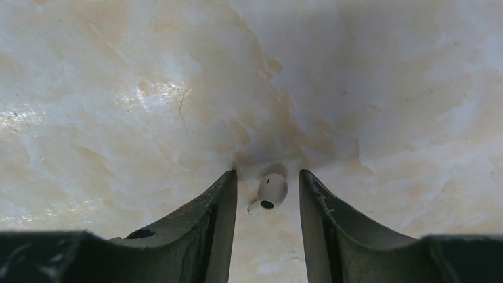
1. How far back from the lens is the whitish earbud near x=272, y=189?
Around 14.5 centimeters.
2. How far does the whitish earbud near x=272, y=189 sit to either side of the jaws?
Should be 0.2 centimeters right.
